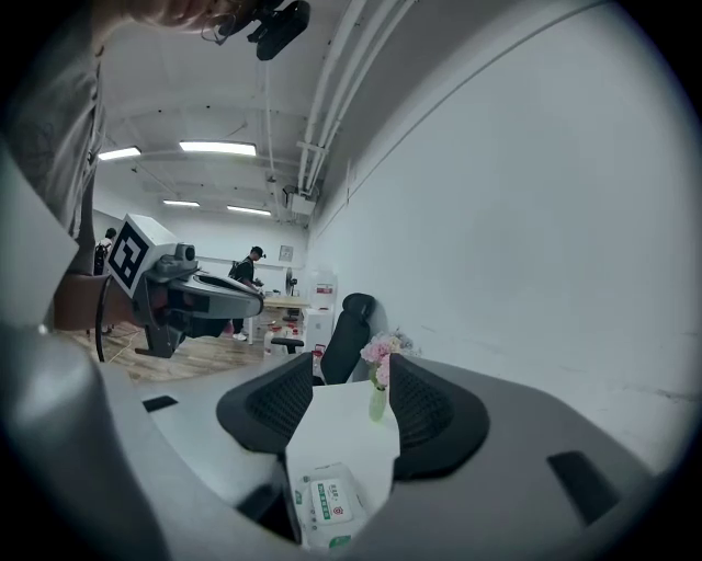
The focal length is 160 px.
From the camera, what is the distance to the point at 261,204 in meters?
4.546

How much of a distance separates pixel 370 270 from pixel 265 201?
194.02 inches

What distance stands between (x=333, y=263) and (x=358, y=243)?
753mm

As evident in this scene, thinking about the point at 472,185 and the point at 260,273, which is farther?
the point at 260,273

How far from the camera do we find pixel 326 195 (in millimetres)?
3131

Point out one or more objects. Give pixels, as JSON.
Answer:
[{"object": "pack", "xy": [327, 504]}]

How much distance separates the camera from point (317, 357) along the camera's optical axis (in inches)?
61.10

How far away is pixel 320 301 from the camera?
1.819m

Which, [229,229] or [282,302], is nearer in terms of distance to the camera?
[282,302]

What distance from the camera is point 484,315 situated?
398 millimetres

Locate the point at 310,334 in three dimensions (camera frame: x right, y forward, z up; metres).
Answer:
(-0.472, 1.737, -0.620)

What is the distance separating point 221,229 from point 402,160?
662.2 centimetres

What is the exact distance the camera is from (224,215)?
193.40 inches

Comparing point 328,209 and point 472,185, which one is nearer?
point 472,185

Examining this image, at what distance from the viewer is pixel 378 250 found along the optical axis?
1.032m

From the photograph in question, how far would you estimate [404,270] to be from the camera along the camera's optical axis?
0.780m

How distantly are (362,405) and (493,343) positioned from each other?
493mm

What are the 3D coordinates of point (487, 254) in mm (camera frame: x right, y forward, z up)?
(383, 402, 68)
